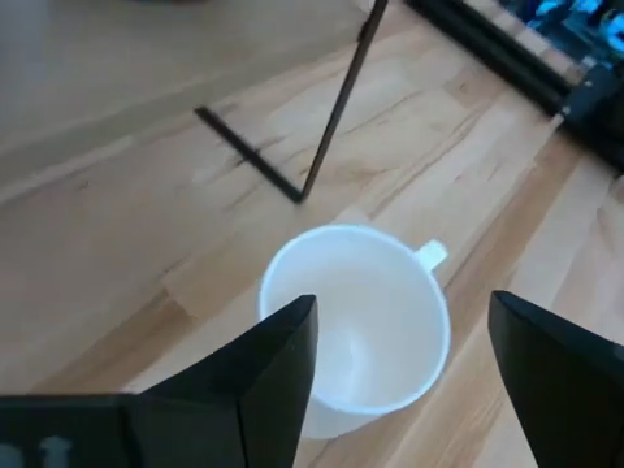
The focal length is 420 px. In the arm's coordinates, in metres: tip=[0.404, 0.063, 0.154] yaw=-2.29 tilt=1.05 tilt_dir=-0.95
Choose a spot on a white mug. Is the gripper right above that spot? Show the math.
White mug: pixel (346, 264)
Spot straight below the gripper: (326, 388)
Offset right in the image ≈ 0.010 m
Offset up in the image ≈ 0.066 m
Image right, in the arm's axes = (cos(yaw), sin(yaw)) = (cos(-2.29), sin(-2.29)) = (-0.659, -0.752)
Image up, in the arm's axes = (-sin(yaw), cos(yaw)) = (0.752, -0.659)
Move = offset right × image right + offset up × image up = 0.010 × (-0.659, -0.752) + 0.066 × (0.752, -0.659) = (0.043, -0.051) m
Target = tip + move = (0.404, 0.063) + (0.043, -0.051) = (0.447, 0.012) m
Length of the move = √(0.043² + (-0.051)²) = 0.067 m
Lined up (within 0.02 m)? 0.067 ≥ 0.02, so no
